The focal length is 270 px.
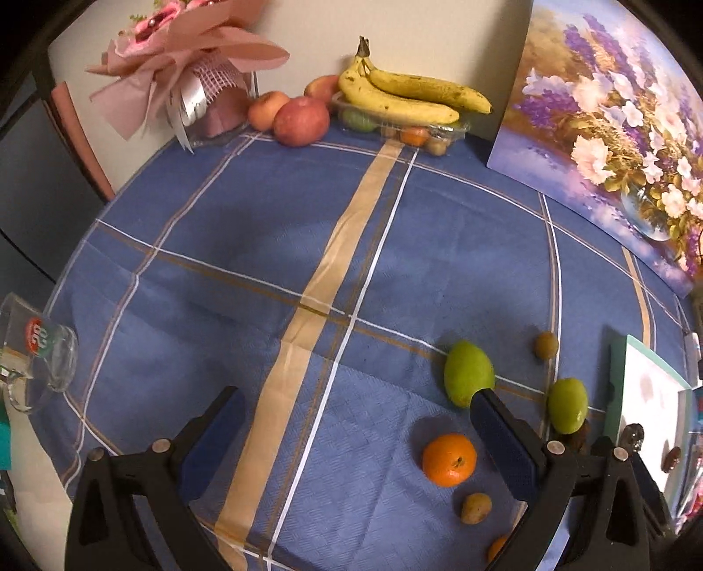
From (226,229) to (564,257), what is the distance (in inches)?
15.41

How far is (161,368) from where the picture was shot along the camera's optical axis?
187 millimetres

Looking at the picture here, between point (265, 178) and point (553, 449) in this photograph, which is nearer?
point (553, 449)

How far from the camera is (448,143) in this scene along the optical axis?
12.50 inches

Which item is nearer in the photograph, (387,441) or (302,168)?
(387,441)

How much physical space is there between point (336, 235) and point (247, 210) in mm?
106

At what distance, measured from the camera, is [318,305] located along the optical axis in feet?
0.713

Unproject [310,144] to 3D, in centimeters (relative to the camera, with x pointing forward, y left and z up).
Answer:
(31.6, 6.1, 22.4)

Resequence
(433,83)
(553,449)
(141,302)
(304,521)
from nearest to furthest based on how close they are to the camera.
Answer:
(553,449), (304,521), (141,302), (433,83)

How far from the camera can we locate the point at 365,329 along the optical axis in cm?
21.1

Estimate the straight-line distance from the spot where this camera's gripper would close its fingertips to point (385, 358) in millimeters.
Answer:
76

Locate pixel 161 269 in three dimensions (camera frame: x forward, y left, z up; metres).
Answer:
(0.227, 0.203, 0.041)

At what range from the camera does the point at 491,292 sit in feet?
0.753

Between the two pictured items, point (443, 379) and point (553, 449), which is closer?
point (553, 449)

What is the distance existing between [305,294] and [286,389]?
79 mm

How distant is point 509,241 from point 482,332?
120mm

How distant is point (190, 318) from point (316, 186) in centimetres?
19.1

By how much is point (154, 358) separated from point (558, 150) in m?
0.538

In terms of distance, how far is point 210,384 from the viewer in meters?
0.186

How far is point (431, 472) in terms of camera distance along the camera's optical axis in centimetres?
15.0

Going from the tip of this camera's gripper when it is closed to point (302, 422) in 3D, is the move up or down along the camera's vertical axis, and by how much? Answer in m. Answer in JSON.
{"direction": "down", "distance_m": 0.048}

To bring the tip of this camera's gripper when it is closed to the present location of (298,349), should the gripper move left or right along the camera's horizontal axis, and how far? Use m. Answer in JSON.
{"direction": "left", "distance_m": 0.043}

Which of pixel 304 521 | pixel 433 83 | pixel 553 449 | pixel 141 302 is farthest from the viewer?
pixel 433 83

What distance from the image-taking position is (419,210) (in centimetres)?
26.4

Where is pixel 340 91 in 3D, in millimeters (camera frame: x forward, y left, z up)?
(282, 21, 298)

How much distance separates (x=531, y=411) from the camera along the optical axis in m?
0.186

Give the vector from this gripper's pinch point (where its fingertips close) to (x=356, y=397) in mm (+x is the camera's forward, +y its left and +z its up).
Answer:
(59, -1, -30)
